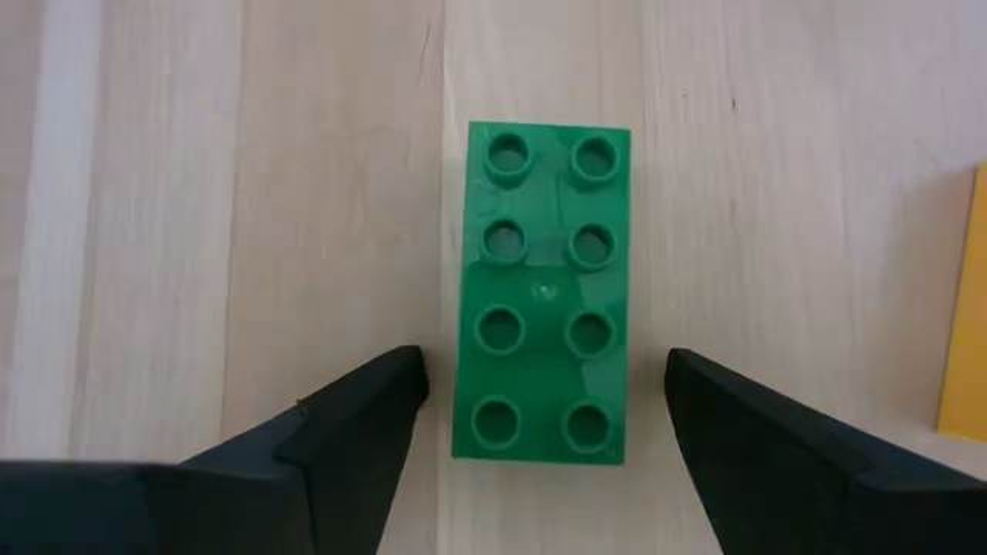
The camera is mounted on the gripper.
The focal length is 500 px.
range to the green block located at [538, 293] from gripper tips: 0.9 in
